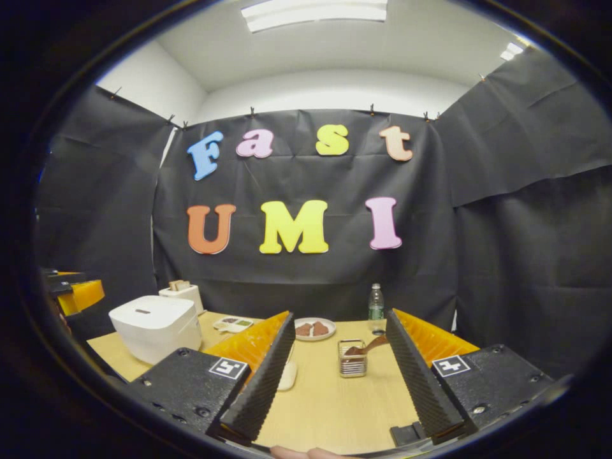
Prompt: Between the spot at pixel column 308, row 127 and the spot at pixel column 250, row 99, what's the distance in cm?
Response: It comes to 77.1 centimeters.

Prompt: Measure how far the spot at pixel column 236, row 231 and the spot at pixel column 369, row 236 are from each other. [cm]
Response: Roughly 68.9 centimeters.

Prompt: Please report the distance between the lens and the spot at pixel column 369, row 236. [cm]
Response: It's 97.3 centimeters away.

